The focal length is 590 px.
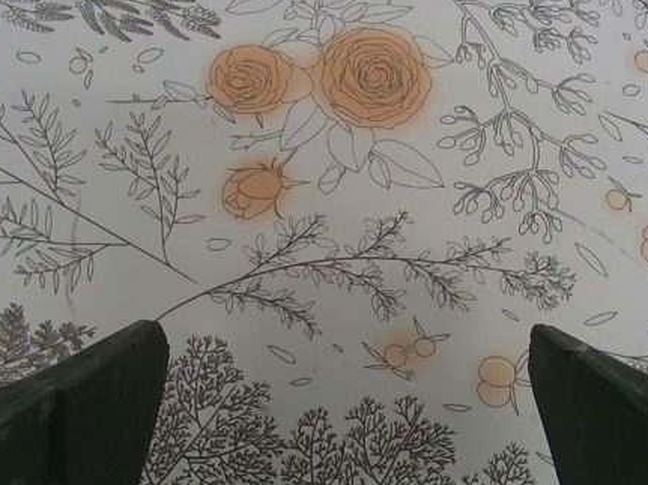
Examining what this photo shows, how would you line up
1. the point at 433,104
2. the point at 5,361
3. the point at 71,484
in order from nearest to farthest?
the point at 71,484, the point at 5,361, the point at 433,104

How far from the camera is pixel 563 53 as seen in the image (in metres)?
0.204

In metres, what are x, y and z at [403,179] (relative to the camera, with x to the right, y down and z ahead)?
(0.026, -0.020, 0.189)

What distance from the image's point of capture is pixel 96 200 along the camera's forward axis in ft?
0.608

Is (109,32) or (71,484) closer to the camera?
(71,484)

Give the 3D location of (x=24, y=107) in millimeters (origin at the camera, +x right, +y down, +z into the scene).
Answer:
(-97, -44, 194)

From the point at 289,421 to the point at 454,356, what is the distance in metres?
0.052

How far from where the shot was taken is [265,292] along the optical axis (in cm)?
17.8

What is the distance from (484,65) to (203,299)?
12.3cm

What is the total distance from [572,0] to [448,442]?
16.0 cm

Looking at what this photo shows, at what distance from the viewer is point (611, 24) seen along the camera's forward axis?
0.208 meters

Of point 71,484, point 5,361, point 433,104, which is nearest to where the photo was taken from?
point 71,484

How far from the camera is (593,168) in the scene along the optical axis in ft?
0.629

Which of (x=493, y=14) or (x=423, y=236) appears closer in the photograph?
(x=423, y=236)

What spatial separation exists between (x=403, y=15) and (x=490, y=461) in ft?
0.491

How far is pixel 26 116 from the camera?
0.194 meters

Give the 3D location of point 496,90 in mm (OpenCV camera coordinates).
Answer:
(59, -51, 199)

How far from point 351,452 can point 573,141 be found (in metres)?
0.124

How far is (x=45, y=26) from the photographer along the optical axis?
20.3 cm

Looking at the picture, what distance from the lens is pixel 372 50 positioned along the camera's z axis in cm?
20.3

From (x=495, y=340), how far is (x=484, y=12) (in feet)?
0.380

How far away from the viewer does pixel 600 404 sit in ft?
0.336
